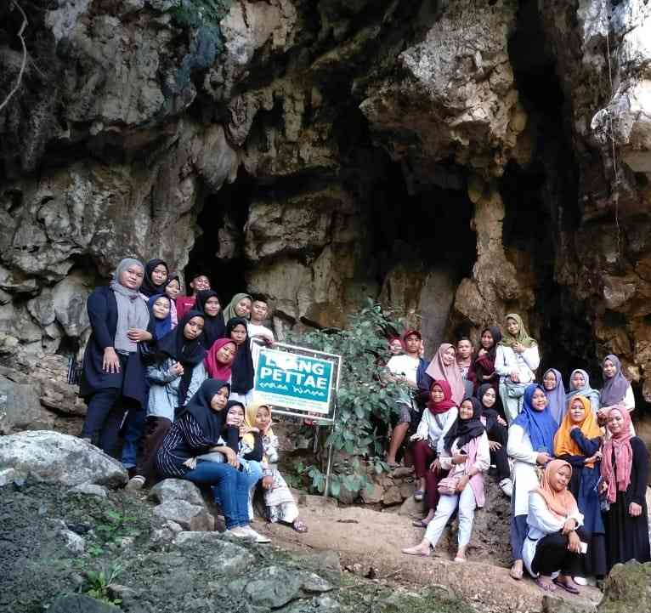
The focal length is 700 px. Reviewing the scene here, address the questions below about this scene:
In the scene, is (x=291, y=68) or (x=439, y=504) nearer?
(x=439, y=504)

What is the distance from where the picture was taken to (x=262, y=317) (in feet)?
23.0

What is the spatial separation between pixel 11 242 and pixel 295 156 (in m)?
4.28

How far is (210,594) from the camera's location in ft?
12.2

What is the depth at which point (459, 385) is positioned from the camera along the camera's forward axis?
7188 millimetres

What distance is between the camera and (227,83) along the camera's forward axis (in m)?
9.44

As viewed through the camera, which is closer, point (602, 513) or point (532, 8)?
point (602, 513)

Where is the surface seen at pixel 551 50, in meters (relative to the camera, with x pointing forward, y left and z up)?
(9.41, -3.04, 3.45)

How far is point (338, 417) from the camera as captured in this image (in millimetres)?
6742

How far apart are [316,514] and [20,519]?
2908mm

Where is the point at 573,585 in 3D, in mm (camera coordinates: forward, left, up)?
(5320, -1890, -2127)

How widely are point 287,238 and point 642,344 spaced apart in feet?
18.3

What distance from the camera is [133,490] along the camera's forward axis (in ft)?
16.4

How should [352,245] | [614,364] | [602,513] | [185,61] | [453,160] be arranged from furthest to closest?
1. [352,245]
2. [453,160]
3. [185,61]
4. [614,364]
5. [602,513]

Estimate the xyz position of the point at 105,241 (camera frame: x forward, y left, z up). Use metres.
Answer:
(9.04, 2.85, 0.84)

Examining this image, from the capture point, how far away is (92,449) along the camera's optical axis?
475 cm

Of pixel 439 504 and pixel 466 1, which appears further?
pixel 466 1

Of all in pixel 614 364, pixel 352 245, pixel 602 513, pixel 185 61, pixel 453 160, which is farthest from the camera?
pixel 352 245

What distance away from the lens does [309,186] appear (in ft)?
37.2

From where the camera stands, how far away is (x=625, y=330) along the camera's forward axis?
30.6 feet

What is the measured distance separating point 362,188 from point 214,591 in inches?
348

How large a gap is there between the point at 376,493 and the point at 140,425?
2.50 meters

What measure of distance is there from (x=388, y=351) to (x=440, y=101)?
11.2 ft
